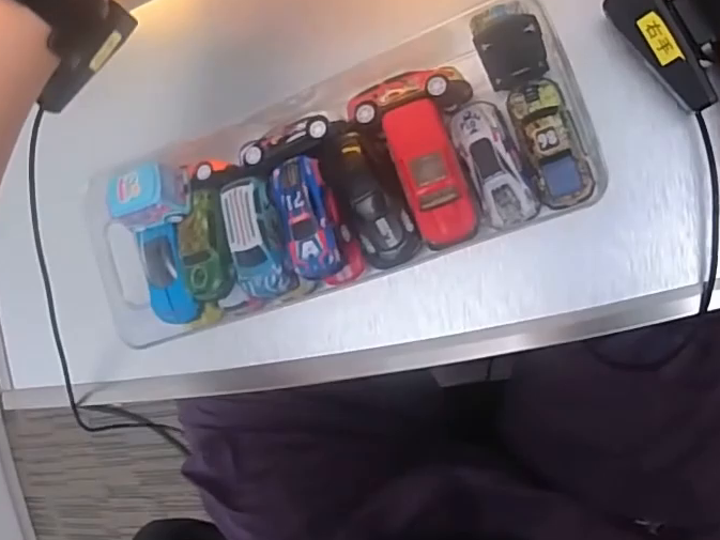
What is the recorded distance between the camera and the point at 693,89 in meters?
0.274

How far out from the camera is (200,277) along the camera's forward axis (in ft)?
1.141

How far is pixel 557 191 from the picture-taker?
309 millimetres

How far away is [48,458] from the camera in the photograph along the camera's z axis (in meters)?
1.390

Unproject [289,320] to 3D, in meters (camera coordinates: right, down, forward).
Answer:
(-0.040, 0.029, 0.378)

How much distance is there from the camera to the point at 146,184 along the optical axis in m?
0.328

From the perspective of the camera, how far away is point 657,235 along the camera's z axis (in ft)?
1.034

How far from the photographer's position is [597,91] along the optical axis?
0.317 meters

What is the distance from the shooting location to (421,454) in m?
0.497

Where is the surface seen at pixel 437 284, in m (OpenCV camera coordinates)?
(0.042, 0.008, 0.353)

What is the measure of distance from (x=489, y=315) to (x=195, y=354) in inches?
7.31

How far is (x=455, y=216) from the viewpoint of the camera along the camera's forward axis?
1.004 ft

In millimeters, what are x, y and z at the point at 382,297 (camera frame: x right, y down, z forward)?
(12, 15, 363)

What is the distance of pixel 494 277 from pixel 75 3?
0.819 ft
